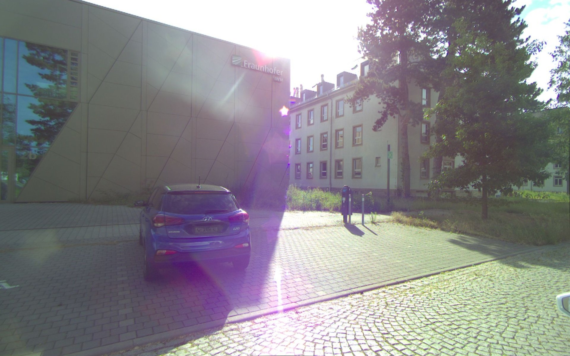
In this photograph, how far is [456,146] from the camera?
43.8ft

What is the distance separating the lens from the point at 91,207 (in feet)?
39.5

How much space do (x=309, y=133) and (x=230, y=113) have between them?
21.5m

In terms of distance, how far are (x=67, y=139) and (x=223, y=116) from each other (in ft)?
27.1

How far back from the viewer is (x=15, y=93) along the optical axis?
45.0ft

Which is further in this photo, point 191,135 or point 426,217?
point 191,135

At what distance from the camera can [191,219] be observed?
4445 mm

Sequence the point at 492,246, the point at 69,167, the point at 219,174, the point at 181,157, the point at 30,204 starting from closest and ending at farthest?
1. the point at 492,246
2. the point at 30,204
3. the point at 69,167
4. the point at 181,157
5. the point at 219,174

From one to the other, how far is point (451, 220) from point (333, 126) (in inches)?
1019

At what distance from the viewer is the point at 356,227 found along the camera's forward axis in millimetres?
9930

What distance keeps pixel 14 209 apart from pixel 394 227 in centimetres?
1412

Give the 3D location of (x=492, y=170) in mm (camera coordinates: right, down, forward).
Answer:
(7479, -335, 10623)

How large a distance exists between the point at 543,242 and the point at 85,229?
13.0m

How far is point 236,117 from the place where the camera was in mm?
19216

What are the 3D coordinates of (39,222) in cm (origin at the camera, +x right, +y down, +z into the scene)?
(-742, 122, 877)

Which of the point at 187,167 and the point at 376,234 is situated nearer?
the point at 376,234

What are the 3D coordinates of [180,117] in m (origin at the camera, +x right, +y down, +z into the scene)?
(-6.37, -3.59, 17.42)

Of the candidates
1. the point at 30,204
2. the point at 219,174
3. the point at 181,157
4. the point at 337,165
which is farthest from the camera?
the point at 337,165

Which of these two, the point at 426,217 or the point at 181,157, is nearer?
the point at 426,217

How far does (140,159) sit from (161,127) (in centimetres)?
208

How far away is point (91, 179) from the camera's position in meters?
15.2

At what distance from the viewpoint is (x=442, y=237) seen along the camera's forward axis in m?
8.58

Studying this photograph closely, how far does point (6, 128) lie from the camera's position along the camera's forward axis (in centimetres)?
3282
